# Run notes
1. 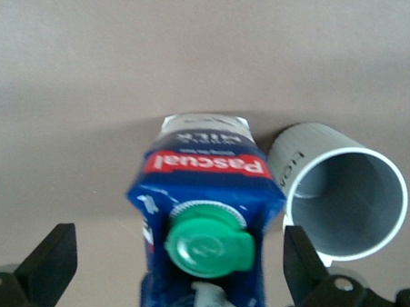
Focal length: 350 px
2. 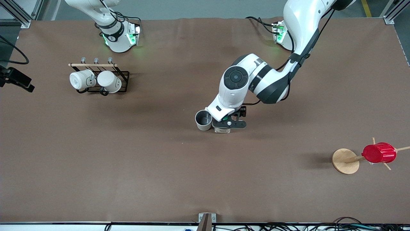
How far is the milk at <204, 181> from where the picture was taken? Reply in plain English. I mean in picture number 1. I'd say 151 millimeters.
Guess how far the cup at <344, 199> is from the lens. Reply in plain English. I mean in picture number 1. 304 millimeters, roughly.
